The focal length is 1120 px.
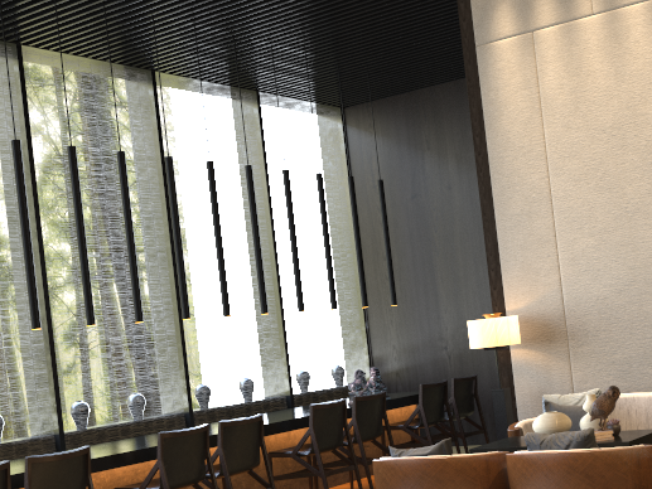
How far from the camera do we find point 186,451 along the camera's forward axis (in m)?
7.31

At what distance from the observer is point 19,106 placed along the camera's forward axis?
926cm

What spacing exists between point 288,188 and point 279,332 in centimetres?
211

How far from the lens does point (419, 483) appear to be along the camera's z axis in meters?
5.89

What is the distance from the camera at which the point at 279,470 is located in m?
9.23

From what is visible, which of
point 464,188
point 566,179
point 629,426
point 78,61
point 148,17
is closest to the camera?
point 629,426

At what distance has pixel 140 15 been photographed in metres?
8.88

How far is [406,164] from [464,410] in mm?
3211

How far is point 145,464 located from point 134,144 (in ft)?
11.0

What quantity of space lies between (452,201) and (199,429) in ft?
18.0

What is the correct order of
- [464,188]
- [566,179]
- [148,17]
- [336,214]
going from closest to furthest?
[566,179], [148,17], [464,188], [336,214]

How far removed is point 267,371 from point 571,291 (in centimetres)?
439

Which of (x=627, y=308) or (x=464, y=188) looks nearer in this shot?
(x=627, y=308)

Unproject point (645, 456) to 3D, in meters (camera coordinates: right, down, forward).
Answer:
(1.60, 1.06, 5.44)

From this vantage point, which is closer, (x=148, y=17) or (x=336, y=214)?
(x=148, y=17)

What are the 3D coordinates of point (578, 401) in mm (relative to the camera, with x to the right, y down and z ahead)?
(1745, 1084, 7579)

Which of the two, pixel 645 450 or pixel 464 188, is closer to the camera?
pixel 645 450

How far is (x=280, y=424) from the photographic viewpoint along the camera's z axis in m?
8.81

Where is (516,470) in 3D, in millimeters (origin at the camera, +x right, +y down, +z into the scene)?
(977, 1161, 5619)

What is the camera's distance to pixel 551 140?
8.17m

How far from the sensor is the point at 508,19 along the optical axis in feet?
27.5

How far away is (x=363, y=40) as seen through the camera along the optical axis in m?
10.2

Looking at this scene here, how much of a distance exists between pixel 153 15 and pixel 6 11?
1073 mm
